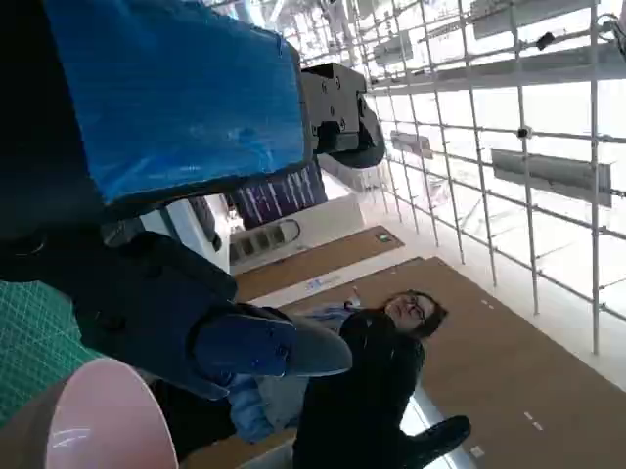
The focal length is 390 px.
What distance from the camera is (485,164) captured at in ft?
10.577

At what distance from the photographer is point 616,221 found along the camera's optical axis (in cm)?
222.9

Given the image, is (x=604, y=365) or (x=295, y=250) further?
(x=295, y=250)

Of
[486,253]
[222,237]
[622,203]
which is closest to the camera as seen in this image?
[222,237]

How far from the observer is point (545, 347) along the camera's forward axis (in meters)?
2.210

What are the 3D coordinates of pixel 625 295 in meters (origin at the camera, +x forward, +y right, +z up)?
(2.254, 1.861, -0.348)

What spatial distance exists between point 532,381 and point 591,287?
89.7 cm

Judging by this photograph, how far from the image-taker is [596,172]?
2.247 metres

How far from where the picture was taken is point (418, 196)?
4.450 metres

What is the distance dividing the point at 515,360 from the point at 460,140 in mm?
2076

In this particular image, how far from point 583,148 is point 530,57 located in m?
0.710

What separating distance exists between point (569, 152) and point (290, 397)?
2.336m

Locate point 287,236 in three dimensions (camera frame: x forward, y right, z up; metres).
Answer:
(4.675, -0.300, 0.000)

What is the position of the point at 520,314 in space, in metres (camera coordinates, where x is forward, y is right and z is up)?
(2.607, 1.430, -0.529)

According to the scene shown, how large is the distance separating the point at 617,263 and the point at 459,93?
1.857 m

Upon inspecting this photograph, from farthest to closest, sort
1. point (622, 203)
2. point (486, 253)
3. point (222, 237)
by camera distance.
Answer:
point (486, 253)
point (622, 203)
point (222, 237)

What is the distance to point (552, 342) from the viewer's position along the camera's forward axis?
7.311ft

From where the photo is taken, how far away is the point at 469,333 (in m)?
2.484

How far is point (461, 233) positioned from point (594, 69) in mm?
1805

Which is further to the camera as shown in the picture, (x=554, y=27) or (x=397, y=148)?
(x=397, y=148)

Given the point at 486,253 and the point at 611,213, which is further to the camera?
the point at 486,253

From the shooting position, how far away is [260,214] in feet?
4.713

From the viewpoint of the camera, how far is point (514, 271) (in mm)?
3070
